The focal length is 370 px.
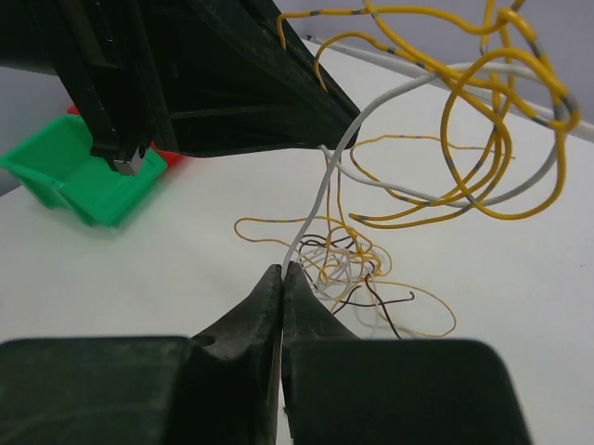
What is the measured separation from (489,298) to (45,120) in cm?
66.6

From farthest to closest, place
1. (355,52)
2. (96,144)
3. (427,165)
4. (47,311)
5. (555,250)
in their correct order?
(355,52) → (427,165) → (47,311) → (555,250) → (96,144)

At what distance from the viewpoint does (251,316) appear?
3.58 inches

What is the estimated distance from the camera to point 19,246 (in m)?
0.488

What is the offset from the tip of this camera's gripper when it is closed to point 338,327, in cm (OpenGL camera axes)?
(1.4, -0.4, 6.6)

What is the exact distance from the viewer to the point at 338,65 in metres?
0.684

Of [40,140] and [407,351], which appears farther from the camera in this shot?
[40,140]

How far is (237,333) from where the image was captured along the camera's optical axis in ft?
0.261

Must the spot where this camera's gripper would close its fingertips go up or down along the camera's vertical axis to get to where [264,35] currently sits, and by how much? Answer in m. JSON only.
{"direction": "up", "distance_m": 0.088}

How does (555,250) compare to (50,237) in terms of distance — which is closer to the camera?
(555,250)

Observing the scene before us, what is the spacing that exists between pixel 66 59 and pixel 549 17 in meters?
0.566

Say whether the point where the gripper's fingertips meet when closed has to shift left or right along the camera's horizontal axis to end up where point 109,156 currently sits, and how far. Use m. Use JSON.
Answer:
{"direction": "left", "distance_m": 0.068}

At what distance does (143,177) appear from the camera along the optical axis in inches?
19.36

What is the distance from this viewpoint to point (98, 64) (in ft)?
0.384

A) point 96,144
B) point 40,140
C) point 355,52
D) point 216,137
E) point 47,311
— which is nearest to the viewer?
point 96,144

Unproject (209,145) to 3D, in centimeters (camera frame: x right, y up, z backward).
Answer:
(-4.0, 3.6, -16.5)

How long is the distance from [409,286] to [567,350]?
0.462 ft

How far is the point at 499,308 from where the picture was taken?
344mm

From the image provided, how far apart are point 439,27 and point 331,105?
544 millimetres

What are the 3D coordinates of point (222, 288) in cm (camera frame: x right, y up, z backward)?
(-8.3, -6.9, -40.1)

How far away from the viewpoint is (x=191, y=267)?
0.425m

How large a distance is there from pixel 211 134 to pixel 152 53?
4.9 cm

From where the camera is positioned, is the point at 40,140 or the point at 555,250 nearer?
the point at 555,250

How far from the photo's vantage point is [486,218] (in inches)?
16.26

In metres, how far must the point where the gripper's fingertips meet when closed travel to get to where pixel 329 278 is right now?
0.245

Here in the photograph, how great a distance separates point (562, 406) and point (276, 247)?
0.978ft

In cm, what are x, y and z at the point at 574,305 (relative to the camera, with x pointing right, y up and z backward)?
(25.6, -7.4, -33.6)
